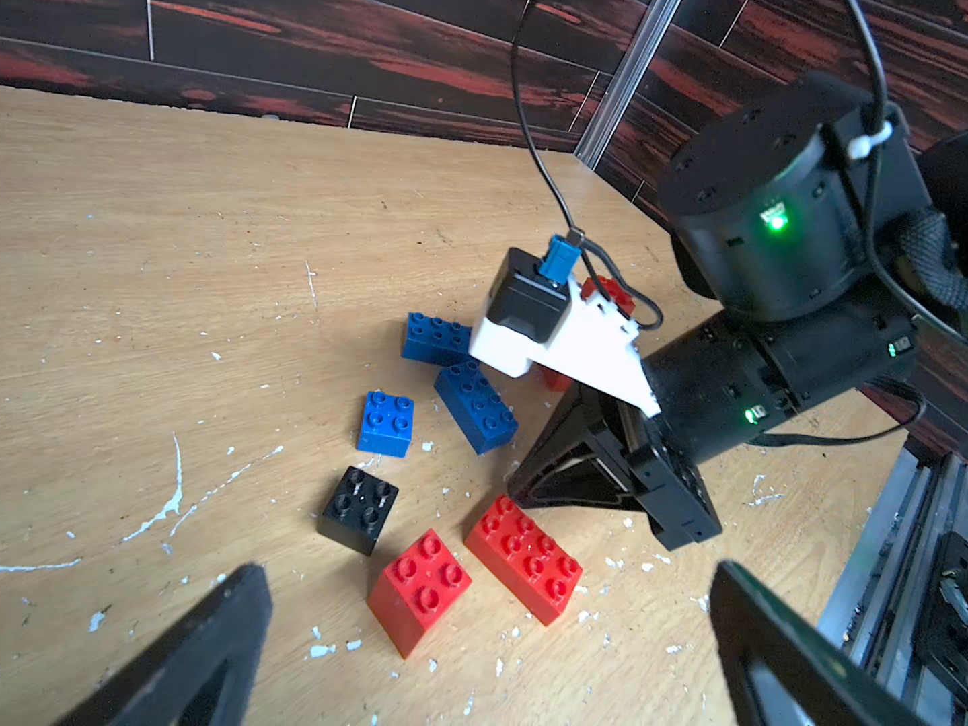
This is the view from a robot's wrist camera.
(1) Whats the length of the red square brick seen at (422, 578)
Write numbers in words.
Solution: five centimetres
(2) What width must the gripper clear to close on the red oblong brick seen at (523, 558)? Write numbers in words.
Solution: four centimetres
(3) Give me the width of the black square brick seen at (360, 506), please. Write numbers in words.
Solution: three centimetres
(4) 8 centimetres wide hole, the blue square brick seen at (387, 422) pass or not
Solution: yes
